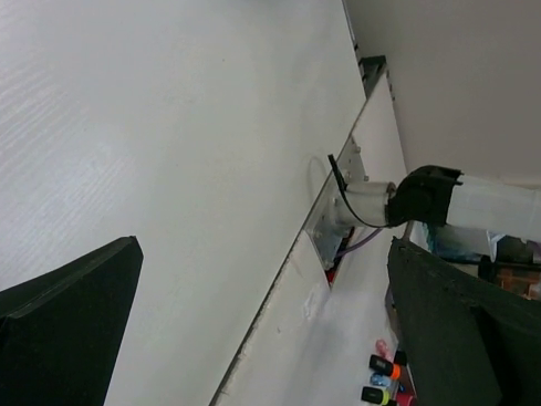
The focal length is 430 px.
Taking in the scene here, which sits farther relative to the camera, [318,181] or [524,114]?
[524,114]

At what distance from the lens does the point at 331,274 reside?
64.1 cm

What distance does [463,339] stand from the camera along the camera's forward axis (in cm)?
8.9

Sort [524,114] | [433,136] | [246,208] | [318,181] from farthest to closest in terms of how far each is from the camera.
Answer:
[433,136] → [524,114] → [318,181] → [246,208]

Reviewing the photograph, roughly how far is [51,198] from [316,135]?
1.242ft

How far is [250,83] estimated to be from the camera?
0.450 m

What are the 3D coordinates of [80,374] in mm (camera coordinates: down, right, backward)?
(43, -47, -109)

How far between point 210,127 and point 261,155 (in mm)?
89

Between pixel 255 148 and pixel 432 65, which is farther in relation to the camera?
pixel 432 65

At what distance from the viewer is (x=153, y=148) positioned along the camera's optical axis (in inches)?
13.48

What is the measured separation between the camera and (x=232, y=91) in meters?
0.425

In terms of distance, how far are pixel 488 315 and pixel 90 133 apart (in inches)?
10.97

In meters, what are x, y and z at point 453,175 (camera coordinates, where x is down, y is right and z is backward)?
(-0.035, 0.231, -0.541)

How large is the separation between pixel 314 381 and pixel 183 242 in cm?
33.5

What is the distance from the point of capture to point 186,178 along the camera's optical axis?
0.376m

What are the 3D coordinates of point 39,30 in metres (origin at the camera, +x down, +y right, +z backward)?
(-0.105, -0.141, -0.262)

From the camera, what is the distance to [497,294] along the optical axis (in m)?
0.092

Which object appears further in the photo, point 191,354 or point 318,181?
point 318,181

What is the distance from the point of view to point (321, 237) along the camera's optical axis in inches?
23.48

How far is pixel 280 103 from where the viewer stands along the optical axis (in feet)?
1.645

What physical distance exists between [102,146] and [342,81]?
0.437 m

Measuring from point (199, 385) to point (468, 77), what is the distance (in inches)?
26.33

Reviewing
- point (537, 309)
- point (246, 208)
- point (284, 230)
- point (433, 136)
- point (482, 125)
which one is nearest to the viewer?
point (537, 309)
